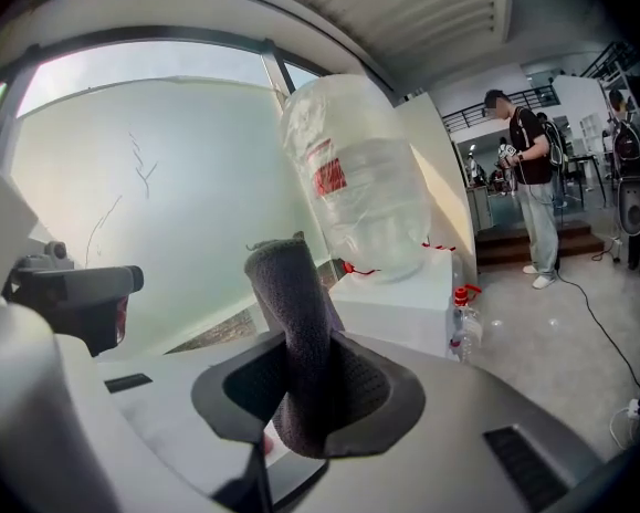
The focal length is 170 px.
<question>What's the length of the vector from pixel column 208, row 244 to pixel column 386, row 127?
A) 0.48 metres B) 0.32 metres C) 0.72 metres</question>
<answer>C</answer>
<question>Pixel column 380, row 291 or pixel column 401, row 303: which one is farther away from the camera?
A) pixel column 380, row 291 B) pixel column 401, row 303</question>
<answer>A</answer>
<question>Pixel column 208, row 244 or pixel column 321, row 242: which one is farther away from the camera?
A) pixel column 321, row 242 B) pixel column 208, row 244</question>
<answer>A</answer>
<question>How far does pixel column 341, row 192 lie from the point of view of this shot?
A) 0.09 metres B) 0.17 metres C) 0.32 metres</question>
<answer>C</answer>
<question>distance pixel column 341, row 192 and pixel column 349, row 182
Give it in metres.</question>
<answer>0.03 metres.</answer>
